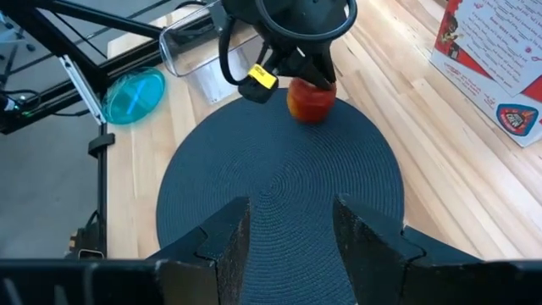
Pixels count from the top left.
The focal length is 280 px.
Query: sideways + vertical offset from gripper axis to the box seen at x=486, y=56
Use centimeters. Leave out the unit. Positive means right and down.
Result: 26.9, -5.0
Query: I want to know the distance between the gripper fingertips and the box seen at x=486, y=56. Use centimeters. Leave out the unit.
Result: 38.8
